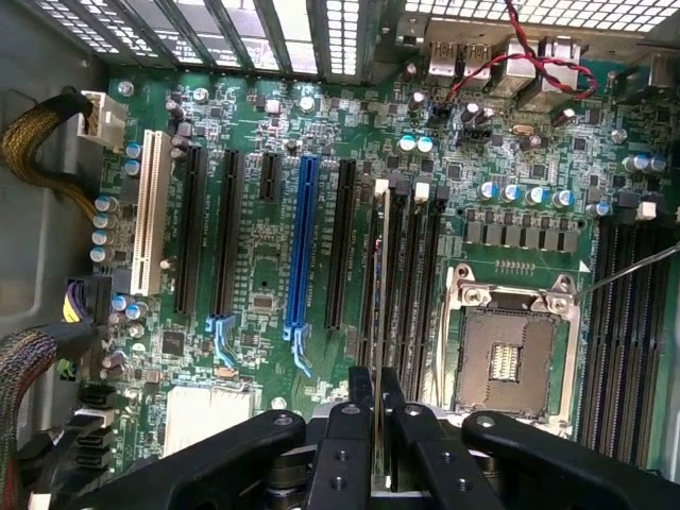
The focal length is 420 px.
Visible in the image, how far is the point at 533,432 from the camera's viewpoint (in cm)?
9.8

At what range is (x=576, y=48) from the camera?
19.6 cm

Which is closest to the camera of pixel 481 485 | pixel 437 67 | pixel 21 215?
pixel 481 485

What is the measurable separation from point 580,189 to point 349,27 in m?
0.152

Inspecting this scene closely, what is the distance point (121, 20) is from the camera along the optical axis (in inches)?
7.16

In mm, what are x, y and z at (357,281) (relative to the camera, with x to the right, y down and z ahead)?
(10, 12, 228)

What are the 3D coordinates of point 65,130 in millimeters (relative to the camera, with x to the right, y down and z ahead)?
(-139, -66, 210)

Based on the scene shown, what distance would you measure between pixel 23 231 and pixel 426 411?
0.632 feet

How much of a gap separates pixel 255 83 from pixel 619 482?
8.95 inches

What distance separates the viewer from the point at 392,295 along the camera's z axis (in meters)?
0.227

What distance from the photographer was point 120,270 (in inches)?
8.90

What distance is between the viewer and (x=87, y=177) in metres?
0.225

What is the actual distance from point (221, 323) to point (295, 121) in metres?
0.115

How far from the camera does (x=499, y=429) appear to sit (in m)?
0.100

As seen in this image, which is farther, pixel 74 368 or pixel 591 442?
pixel 591 442

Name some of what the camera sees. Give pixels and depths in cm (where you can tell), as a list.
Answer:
- bare CPU socket (509, 351): 22.7 cm
- ram (377, 298)

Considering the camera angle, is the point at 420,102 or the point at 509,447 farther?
the point at 420,102

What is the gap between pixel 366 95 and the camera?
228 millimetres
